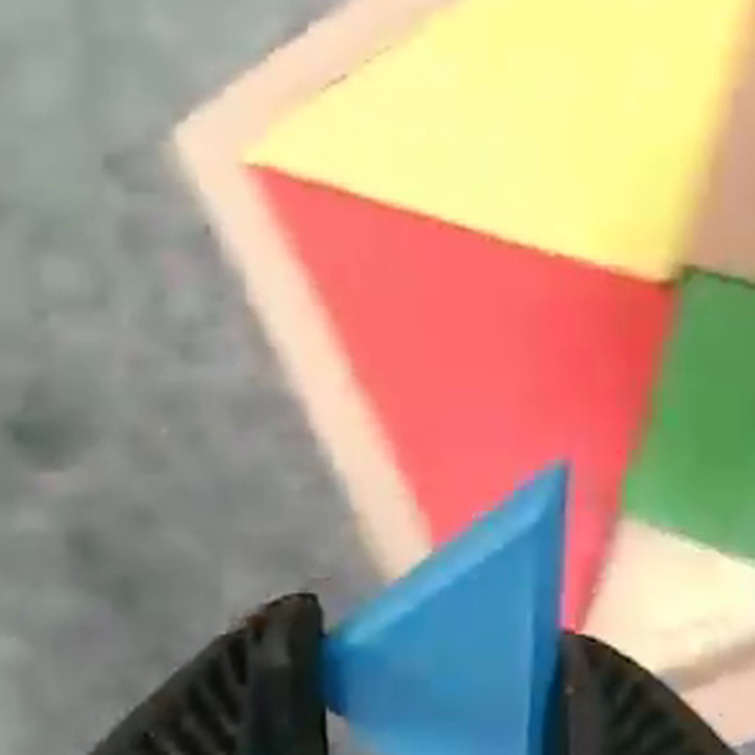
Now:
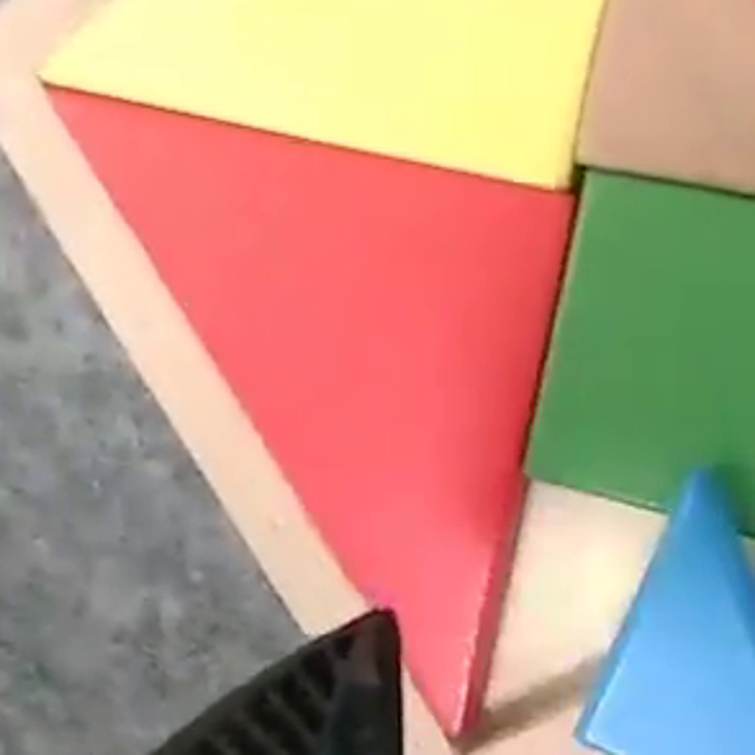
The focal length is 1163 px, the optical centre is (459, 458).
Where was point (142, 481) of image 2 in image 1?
[283, 486]
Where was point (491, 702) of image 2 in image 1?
hidden
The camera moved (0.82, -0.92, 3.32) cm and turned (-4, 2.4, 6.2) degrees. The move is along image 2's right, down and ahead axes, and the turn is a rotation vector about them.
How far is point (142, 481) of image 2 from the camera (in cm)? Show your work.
Same point in image 1: (283, 486)
Lens distortion: small
Corrected for the turn = (283, 486) rotated by (4, -2.4, -6.2) degrees = (233, 426)
Disparity in x = 233 - 142 = 91 px
Pixels from centre = 233 - 459 = -226 px
Depth = (focal length · move right - pixels from centre · move ahead) / disparity = (1163 · 0.82 - (-226) · 3.32) / 91 = (953.66 - (-750.32)) / 91 = 1703.98 / 91 = 18.7 cm
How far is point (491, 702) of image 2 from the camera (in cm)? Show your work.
Same point in image 1: hidden, so can't triangulate
Estimated depth ≈ 17.6 cm
